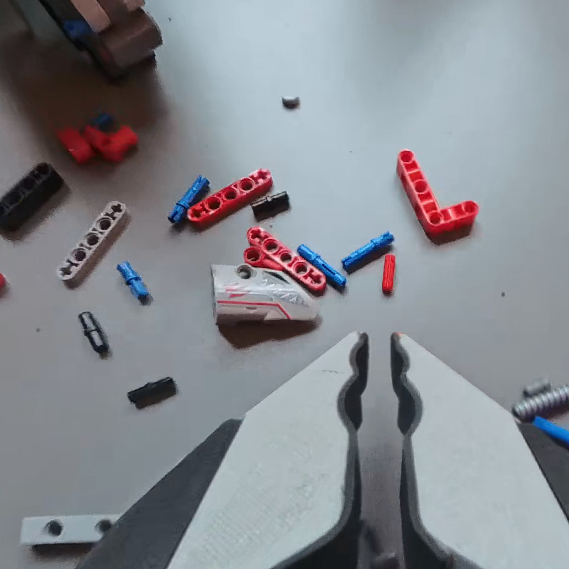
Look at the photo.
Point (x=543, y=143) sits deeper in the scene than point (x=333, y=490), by 13.1cm.
